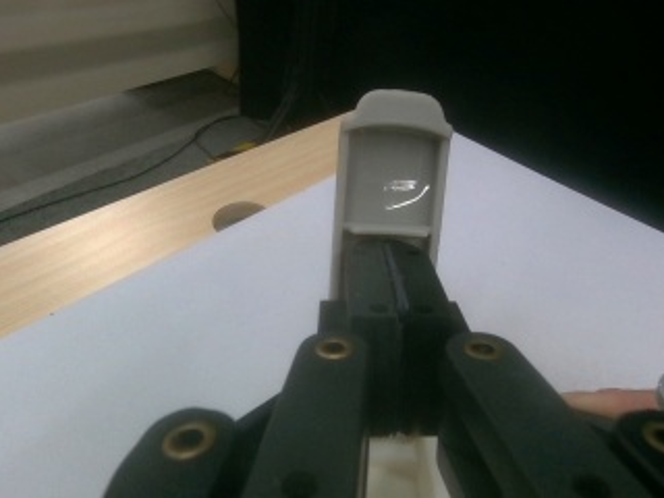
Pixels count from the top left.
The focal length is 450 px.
ok so the spot at column 98, row 310 and the spot at column 54, row 189, which one is further away from the camera in this shot The spot at column 54, row 189
ok so the spot at column 28, row 289 and the spot at column 235, row 86, which one is further away from the camera in this shot The spot at column 235, row 86
ok so the spot at column 455, row 453 and the spot at column 44, row 378, which one is further away from the camera in this shot The spot at column 44, row 378
Depth reading at the spot at column 306, row 310 (centimeters)? Roughly is fine. About 28 cm
How far is the spot at column 455, row 453 to the spot at column 54, row 189 (centimeters)? Roughly is fine. About 158 cm
Estimate the distance that separates the spot at column 44, row 378 and the spot at column 98, row 310. In centimeters, please. Roughly is fine. About 5 cm
